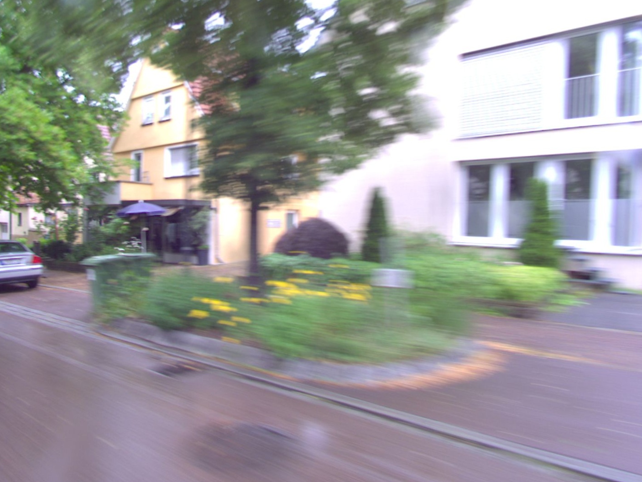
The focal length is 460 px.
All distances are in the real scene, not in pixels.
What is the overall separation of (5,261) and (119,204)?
804 cm

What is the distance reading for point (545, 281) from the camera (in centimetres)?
818

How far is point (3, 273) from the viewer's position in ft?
37.3

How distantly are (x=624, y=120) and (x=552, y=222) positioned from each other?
2.55 meters

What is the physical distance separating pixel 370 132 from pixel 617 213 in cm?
587

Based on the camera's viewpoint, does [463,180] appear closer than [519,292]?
No

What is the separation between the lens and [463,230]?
41.0ft

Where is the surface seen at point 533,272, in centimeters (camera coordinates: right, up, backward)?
(359, -52, -813)

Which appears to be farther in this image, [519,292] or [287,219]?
[287,219]

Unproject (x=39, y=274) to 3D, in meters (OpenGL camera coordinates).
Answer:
(-7.85, -0.91, -12.09)

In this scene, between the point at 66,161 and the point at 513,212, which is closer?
the point at 513,212

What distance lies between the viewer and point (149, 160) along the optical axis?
2068 centimetres

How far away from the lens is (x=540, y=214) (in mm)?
10369

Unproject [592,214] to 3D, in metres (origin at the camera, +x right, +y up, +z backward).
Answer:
(6.05, 0.59, -10.82)

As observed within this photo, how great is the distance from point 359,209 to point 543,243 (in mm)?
5326

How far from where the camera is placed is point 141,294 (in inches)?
317

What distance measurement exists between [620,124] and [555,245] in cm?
289

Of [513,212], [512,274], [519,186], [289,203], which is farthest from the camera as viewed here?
[519,186]

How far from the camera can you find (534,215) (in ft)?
34.3

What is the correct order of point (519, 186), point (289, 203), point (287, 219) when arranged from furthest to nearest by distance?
point (287, 219), point (519, 186), point (289, 203)

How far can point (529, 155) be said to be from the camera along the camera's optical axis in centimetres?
1150

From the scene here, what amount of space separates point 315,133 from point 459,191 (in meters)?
7.86

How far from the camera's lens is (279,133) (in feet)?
20.9
